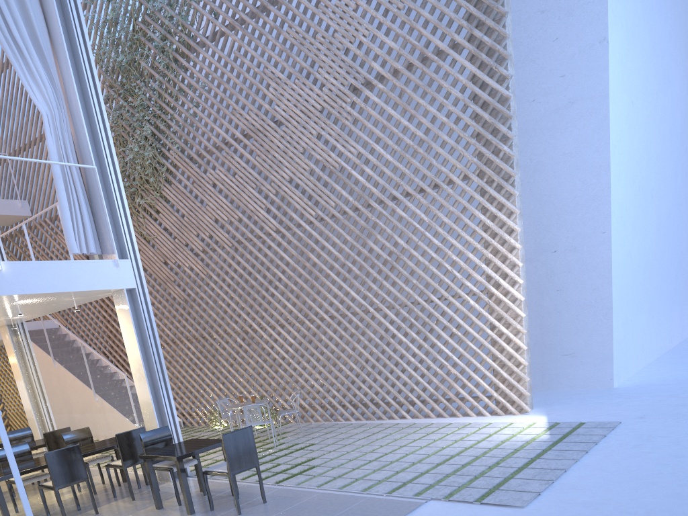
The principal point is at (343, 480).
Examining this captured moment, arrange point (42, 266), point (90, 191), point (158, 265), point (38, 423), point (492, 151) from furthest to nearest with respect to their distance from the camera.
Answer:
point (158, 265) > point (38, 423) > point (492, 151) > point (90, 191) > point (42, 266)

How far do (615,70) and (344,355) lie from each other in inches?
113

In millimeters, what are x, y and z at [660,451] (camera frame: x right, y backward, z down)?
(1579, -2755, -142)

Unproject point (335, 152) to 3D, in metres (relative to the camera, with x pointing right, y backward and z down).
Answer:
(-0.08, -5.52, -3.27)

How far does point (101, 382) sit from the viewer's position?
20.4 feet

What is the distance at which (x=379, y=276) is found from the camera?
4347mm

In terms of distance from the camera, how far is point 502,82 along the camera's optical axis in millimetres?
3575

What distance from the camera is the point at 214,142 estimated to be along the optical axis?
4833mm

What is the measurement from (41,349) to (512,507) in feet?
19.1

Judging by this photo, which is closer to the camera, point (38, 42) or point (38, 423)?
point (38, 42)

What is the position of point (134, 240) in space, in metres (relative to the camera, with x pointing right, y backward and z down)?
(-1.27, -3.35, -1.45)

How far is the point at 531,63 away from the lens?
167 inches

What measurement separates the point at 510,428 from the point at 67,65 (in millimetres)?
3317

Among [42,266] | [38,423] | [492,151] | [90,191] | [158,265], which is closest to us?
[42,266]

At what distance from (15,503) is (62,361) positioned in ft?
10.9

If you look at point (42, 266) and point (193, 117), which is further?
point (193, 117)

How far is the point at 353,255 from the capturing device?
4.40 metres

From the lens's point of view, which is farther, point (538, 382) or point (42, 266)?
point (538, 382)

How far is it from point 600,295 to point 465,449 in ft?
7.00

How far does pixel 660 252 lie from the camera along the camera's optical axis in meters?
5.64

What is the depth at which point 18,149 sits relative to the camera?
20.5 ft

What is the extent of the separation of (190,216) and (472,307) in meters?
2.87

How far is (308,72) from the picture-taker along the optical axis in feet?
13.8
